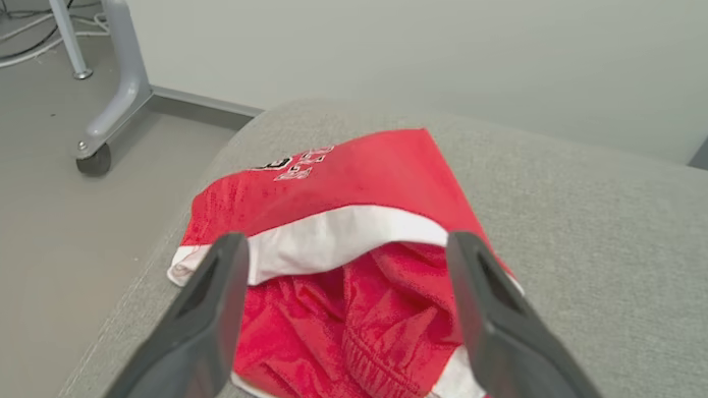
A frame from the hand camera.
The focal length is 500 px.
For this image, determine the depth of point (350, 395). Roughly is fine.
Roughly 22 cm
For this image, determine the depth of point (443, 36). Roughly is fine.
Roughly 70 cm
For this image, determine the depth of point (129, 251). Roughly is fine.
Roughly 76 cm
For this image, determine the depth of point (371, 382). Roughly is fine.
Roughly 21 cm
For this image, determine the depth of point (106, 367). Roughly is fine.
Roughly 27 cm
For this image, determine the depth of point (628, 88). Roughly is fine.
Roughly 68 cm
